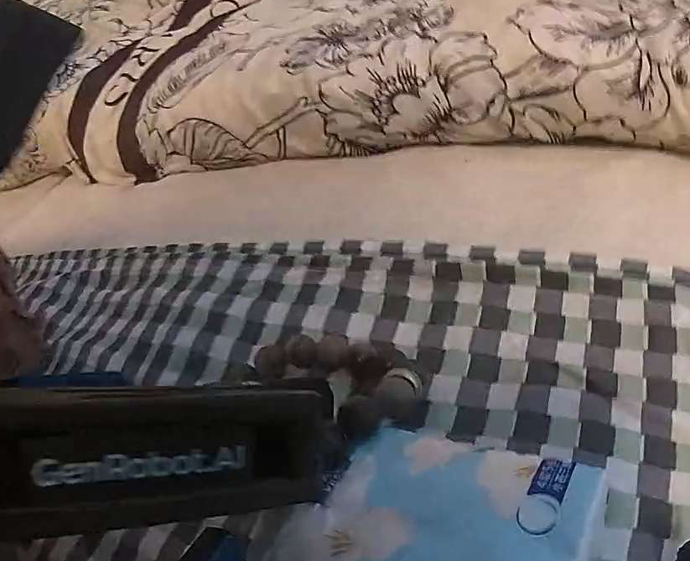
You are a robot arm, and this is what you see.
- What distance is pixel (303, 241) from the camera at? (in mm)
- 236 millimetres
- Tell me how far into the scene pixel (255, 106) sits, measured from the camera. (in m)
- 0.327 metres
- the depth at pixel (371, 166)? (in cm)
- 29.7 centimetres
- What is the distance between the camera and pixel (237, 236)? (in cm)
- 27.5 centimetres
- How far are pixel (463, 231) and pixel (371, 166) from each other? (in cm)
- 9.5 centimetres
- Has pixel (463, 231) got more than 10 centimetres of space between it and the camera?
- yes
